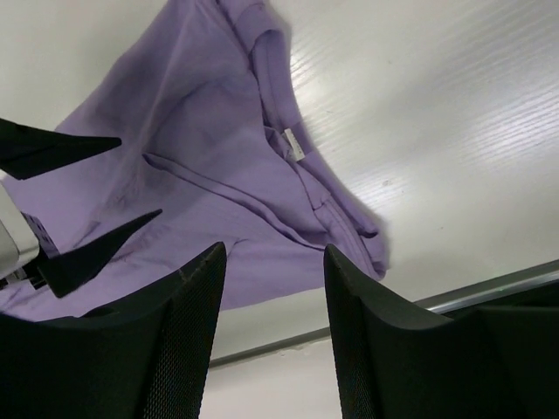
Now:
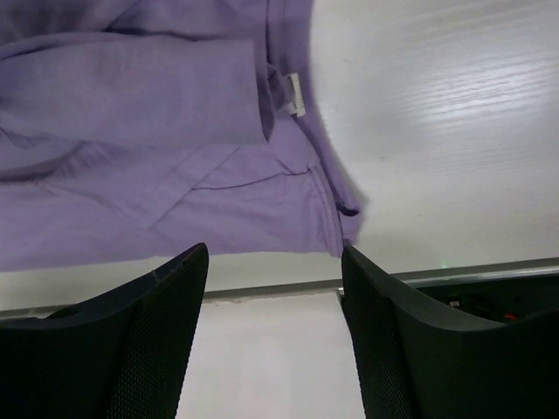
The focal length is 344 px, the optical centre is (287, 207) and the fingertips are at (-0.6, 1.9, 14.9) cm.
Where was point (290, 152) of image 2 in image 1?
[303, 191]
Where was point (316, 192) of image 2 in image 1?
[335, 222]
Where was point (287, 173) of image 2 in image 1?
[307, 209]
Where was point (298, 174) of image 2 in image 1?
[315, 208]
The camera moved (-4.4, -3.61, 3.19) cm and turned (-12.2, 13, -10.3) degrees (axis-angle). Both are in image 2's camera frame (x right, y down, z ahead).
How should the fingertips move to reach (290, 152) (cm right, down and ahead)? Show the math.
Same point in image 1: (303, 191)
Lens distortion: small
With the camera's turn undone = (303, 191) rotated by (12.2, -13, 10.3) degrees = (233, 111)
Parallax in x = 233 - 290 = -57 px
Pixels from centre = 233 - 287 = -54 px
Depth = (focal length * move right - pixels from centre * move ahead) / parallax = (344 * (-4.4) - (-54) * 3.19) / (-57) = (-1513.6 - (-172.26)) / (-57) = -1341.34 / (-57) = 23.5 cm
Right of the camera = (x - centre x) * depth / focal length = (290 - 287) * 23.5 / 344 = 0.2 cm
Down from the camera = (y - centre y) * depth / focal length = (152 - 207) * 23.5 / 344 = -3.8 cm
Offset = (right, down, depth) - fingertips = (0.2, -3.8, 23.5) - (-0.6, 1.9, 14.9) = (0.8, -5.7, 8.6) cm
Between the fingers? no
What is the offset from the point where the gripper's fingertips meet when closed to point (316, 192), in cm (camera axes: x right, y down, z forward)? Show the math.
Same point in image 1: (335, 222)
Lens distortion: small
With the camera's turn undone = (335, 222) rotated by (12.2, -13, 10.3) degrees = (260, 150)
Parallax in x = 260 - 316 = -56 px
Pixels from centre = 260 - 287 = -27 px
Depth = (focal length * move right - pixels from centre * move ahead) / parallax = (344 * (-4.4) - (-27) * 3.19) / (-56) = (-1513.6 - (-86.13)) / (-56) = -1427.47 / (-56) = 25.5 cm
Right of the camera = (x - centre x) * depth / focal length = (316 - 287) * 25.5 / 344 = 2.1 cm
Down from the camera = (y - centre y) * depth / focal length = (192 - 207) * 25.5 / 344 = -1.1 cm
Offset = (right, down, depth) - fingertips = (2.1, -1.1, 25.5) - (-0.6, 1.9, 14.9) = (2.7, -3.0, 10.6) cm
Between the fingers? no
